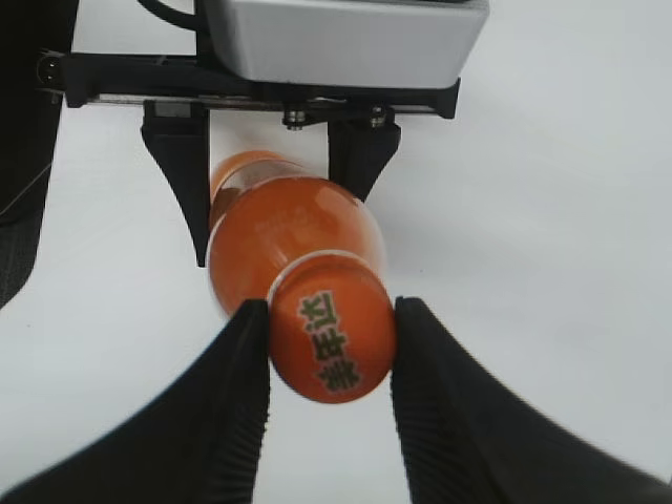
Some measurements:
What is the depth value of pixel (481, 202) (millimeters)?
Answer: 383mm, roughly.
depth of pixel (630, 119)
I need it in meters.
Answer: Close to 0.40m.
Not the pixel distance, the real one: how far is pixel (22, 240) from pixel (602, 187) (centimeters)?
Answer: Roughly 41cm.
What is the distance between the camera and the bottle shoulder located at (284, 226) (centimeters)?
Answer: That's 14cm.
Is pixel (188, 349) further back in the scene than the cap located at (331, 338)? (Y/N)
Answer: Y
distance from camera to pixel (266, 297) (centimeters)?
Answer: Pixel (266, 297) sits about 13cm away.
